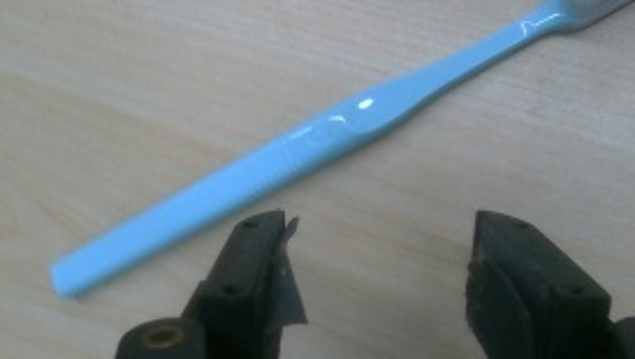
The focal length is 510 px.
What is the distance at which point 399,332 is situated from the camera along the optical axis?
5.33 inches

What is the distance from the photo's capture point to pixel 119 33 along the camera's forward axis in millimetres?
167

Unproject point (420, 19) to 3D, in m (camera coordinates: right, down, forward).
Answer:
(0.029, -0.044, 0.141)

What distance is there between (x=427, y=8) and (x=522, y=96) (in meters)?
0.036

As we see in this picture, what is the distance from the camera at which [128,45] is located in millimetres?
165

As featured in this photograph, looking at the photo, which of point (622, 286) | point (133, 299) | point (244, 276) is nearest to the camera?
point (244, 276)

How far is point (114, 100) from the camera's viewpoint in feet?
0.543

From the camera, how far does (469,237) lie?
132 millimetres

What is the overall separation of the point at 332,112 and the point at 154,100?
6.0 centimetres

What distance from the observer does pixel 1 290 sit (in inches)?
6.77

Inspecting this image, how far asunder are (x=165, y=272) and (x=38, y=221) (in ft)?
0.166

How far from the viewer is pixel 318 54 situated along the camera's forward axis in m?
0.148

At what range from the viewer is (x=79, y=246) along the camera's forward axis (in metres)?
0.157

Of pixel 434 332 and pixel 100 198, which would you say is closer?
pixel 434 332

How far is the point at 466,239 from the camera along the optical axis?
0.133 meters

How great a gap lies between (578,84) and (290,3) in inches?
3.25

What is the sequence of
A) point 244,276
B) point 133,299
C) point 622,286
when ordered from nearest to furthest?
point 244,276 → point 622,286 → point 133,299

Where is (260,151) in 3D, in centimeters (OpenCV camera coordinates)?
(-1.6, -0.8, 14.3)

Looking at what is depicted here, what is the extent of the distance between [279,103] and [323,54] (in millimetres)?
19

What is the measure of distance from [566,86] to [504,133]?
0.76 inches

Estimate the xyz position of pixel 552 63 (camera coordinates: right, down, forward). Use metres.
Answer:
(0.061, -0.030, 0.131)

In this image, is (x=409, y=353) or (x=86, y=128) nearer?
(x=409, y=353)
